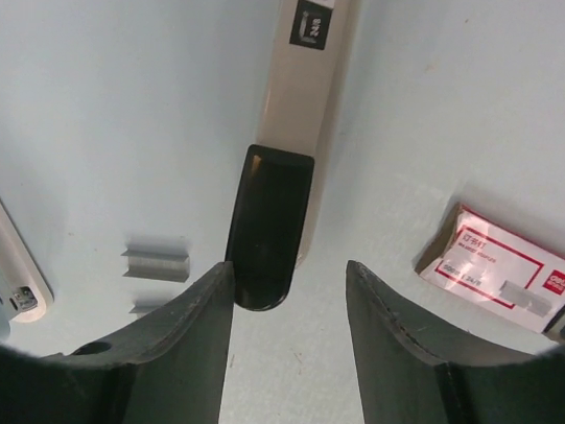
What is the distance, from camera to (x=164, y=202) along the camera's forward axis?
8.50 inches

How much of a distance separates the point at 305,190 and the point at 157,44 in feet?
0.349

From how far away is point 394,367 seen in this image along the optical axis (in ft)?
0.258

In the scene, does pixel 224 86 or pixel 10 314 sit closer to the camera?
pixel 224 86

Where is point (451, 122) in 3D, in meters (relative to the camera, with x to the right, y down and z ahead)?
(0.077, -0.040, 0.183)

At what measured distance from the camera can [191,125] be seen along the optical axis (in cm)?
20.2

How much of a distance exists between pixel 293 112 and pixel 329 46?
26 millimetres

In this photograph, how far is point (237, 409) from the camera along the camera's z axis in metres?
0.248

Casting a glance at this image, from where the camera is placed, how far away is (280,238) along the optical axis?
0.152 m

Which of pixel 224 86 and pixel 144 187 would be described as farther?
pixel 144 187

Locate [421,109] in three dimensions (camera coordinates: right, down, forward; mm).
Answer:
(63, -46, 184)

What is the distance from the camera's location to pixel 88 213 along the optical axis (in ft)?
0.737

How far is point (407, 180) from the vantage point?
0.635ft

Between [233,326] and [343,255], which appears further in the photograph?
[233,326]

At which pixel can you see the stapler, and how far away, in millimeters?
[303, 103], 148 millimeters

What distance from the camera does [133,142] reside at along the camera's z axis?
209 millimetres

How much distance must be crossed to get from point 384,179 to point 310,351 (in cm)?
10.5

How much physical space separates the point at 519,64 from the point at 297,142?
10.6cm
